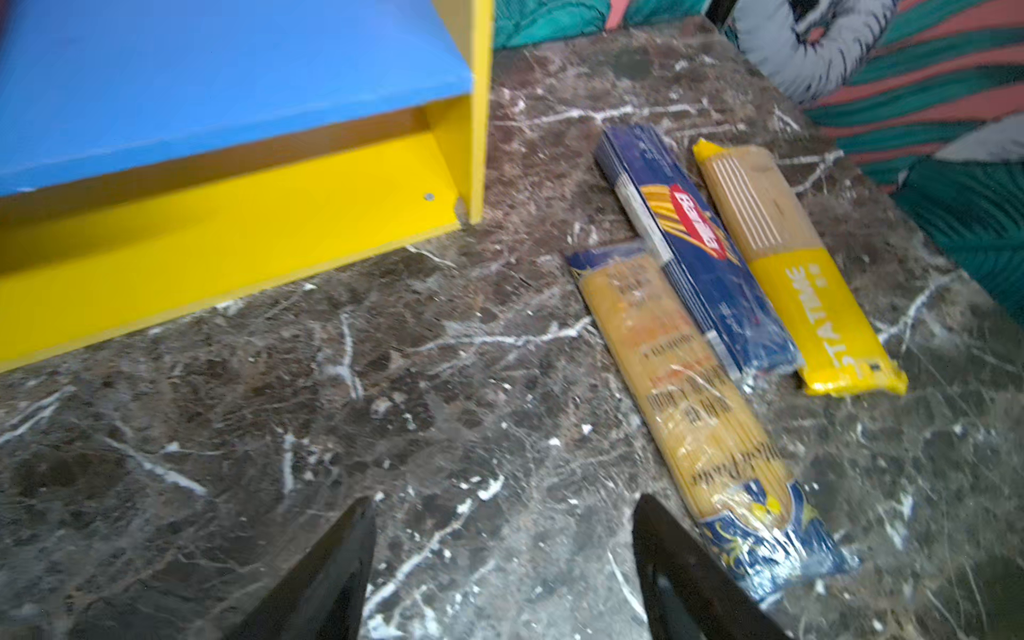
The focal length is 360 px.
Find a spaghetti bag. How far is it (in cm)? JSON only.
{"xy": [762, 529], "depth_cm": 23.7}
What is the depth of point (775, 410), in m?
0.305
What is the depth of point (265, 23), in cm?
23.5
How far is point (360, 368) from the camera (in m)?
0.292
